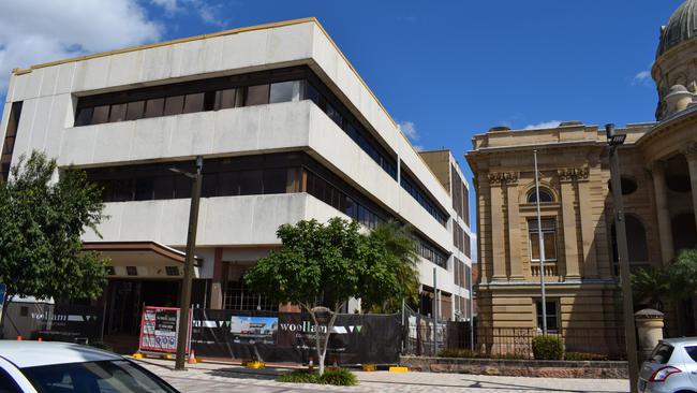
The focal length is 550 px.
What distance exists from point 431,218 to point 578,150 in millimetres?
22692

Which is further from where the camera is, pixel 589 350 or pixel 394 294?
pixel 589 350

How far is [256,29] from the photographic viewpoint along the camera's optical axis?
27.7 metres

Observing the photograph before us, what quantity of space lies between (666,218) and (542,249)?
23.5 ft

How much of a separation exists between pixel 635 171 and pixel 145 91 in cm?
2842

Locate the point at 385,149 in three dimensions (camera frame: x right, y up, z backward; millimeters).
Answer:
(2624, 3309, -38938)

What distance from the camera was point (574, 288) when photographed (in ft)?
97.8

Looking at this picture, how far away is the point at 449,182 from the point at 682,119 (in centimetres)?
3666

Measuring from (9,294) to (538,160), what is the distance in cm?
2688

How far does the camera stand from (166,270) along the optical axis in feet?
88.3

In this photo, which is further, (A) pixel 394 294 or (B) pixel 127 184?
(B) pixel 127 184

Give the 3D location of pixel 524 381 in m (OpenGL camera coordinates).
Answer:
(5.77, -6.05, -17.97)

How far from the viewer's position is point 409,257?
3150 cm

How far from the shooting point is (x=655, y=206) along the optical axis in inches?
1229

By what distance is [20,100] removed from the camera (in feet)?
109

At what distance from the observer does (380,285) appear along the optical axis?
655 inches

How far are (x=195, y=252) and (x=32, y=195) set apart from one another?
946 cm

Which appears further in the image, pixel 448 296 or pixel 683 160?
pixel 448 296

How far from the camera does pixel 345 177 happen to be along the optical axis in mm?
30562

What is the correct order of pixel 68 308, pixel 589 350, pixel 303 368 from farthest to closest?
1. pixel 589 350
2. pixel 68 308
3. pixel 303 368

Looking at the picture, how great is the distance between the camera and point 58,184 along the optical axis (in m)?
19.5

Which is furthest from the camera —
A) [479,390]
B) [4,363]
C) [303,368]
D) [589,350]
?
[589,350]

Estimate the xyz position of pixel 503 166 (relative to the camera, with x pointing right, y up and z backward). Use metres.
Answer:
(9.22, 1.75, -32.66)
